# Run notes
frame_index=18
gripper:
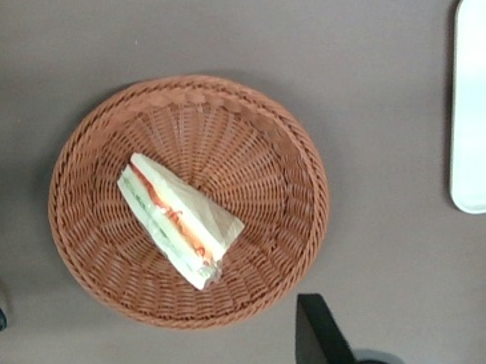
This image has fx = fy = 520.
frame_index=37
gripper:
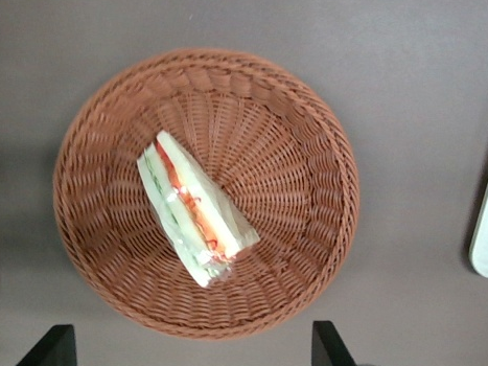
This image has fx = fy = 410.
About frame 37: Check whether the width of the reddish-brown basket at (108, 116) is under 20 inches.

Yes.

